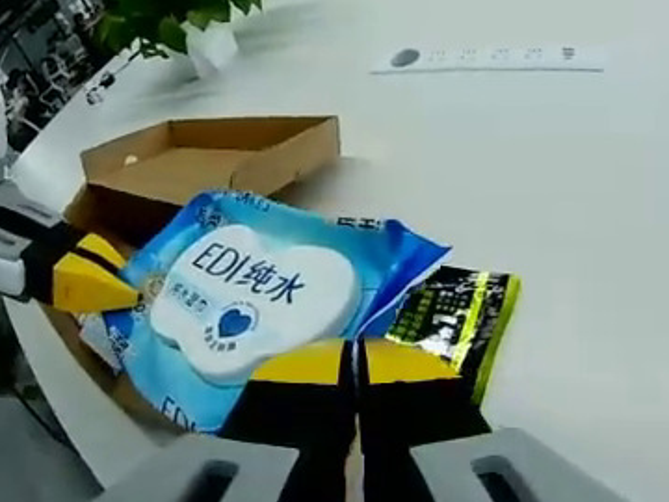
Q1. Any idea how far pixel x=103, y=406 is from pixel x=506, y=378 (centimetres)?
A1. 36.7 centimeters

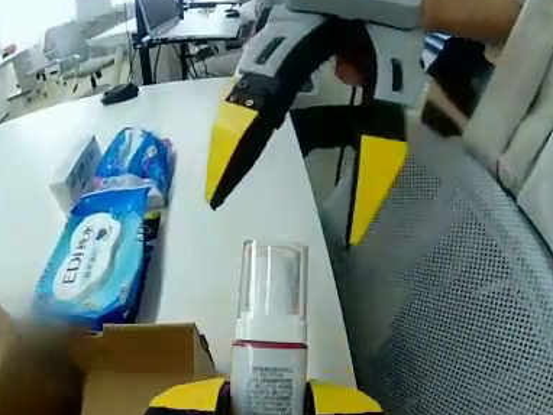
Q2. Any idea how far pixel x=19, y=252 is from pixel x=377, y=368 (centimetres)?
A2. 46.5 centimeters

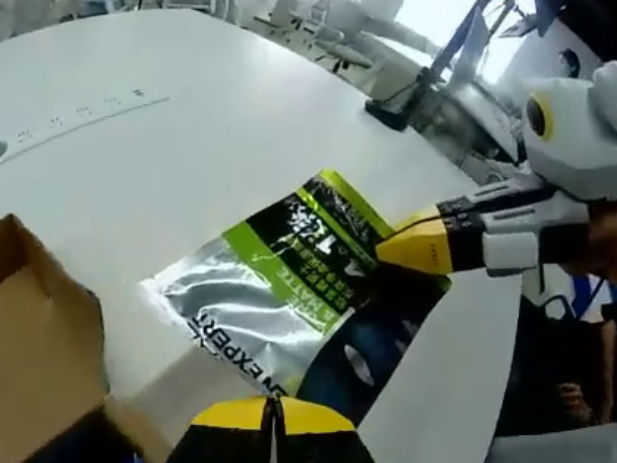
Q3. Any idea how far pixel x=82, y=224 is from pixel x=185, y=88 (centimetres)?
A3. 28.3 centimeters

